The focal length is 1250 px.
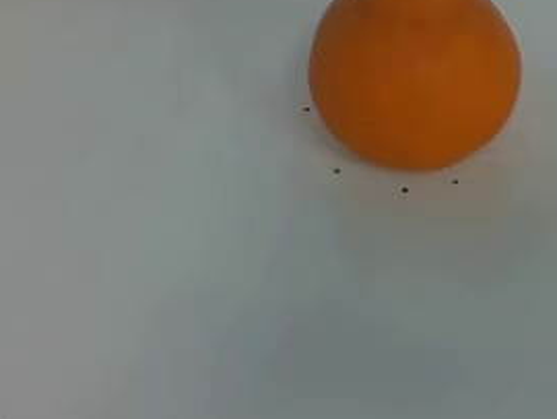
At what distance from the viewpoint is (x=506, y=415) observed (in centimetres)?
42.3

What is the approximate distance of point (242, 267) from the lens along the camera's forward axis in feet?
1.548

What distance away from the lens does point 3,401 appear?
0.441 meters

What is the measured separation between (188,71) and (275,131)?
52 millimetres

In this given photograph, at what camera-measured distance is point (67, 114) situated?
0.528 meters

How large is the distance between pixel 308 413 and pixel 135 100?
0.168 m

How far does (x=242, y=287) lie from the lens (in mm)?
465

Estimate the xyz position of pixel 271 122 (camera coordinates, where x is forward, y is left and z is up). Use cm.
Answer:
(51.8, 0.3, 3.6)

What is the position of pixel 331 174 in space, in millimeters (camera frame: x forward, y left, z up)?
(498, -21, 14)

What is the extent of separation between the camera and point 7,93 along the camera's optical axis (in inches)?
21.15

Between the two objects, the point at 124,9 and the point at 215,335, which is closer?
the point at 215,335

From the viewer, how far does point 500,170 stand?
49.5 cm

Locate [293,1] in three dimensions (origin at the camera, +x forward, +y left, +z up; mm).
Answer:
(566, -7, 94)

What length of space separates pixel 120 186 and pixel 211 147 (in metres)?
0.039

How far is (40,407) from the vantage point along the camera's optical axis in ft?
1.438

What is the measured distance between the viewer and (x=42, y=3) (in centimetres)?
57.4

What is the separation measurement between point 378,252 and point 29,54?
18.3 centimetres

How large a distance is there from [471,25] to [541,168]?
69mm

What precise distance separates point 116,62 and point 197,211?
0.304 feet
